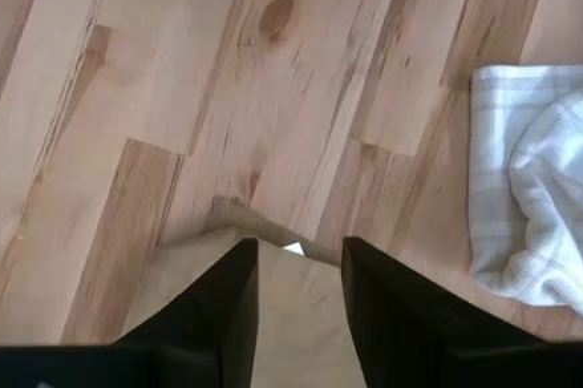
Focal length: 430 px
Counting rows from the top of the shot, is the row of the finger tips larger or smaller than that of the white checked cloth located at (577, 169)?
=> Larger
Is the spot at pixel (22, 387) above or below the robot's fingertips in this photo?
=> Below
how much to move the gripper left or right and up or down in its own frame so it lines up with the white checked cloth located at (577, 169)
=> Right 16.4 centimeters, down 2.2 centimeters
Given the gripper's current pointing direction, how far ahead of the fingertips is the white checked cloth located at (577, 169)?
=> About 13.0 centimeters
